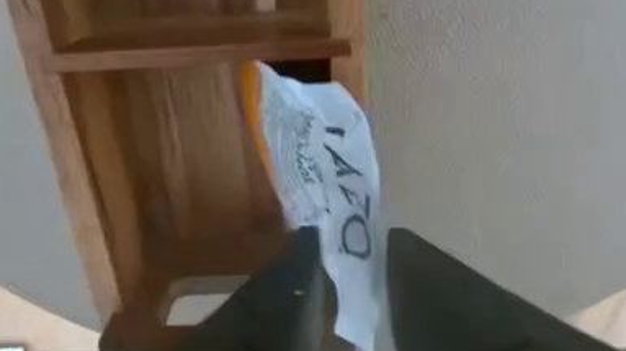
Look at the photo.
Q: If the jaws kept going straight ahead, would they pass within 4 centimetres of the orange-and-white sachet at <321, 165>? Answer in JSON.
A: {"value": true}
